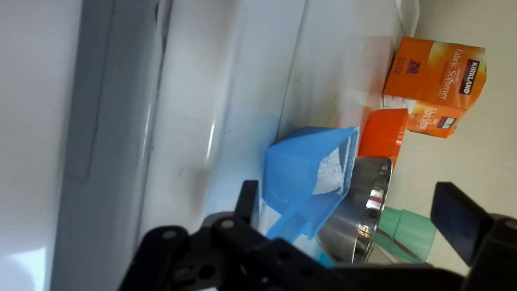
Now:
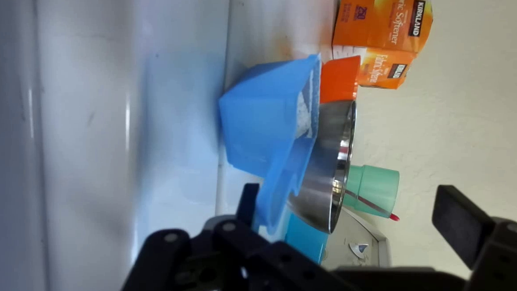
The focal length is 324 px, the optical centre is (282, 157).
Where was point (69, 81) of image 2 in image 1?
[170, 145]
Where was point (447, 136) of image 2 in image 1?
[498, 190]
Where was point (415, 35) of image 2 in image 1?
[466, 94]
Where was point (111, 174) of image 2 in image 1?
[187, 211]
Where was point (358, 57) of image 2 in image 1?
[405, 109]
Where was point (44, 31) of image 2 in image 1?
[160, 111]
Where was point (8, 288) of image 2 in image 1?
[105, 278]
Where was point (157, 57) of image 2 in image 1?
[229, 132]
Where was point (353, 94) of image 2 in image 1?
[397, 142]
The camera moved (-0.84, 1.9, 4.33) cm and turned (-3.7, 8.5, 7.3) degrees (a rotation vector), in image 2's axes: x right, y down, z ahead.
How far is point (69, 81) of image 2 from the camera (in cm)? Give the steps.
In image 1: (170, 145)
Lens distortion: small
Without the rotation = (170, 145) rotated by (3.7, -8.5, -7.3) degrees = (110, 141)
Shift in y = 141 - 81 = 60 px
Pixels from centre = 141 - 157 = -16 px
Depth = (focal length * move down - pixels from centre * move ahead) / shift = (324 * 1.9 - (-16) * 4.33) / 60 = (615.6 - (-69.28)) / 60 = 684.88 / 60 = 11.4 cm
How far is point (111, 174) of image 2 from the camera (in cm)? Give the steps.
In image 1: (187, 211)
Lens distortion: small
Without the rotation = (187, 211) rotated by (3.7, -8.5, -7.3) degrees = (140, 207)
Shift in y = 207 - 174 = 33 px
Pixels from centre = 207 - 157 = 50 px
Depth = (focal length * move down - pixels from centre * move ahead) / shift = (324 * 1.9 - 50 * 4.33) / 33 = (615.6 - 216.5) / 33 = 399.1 / 33 = 12.1 cm
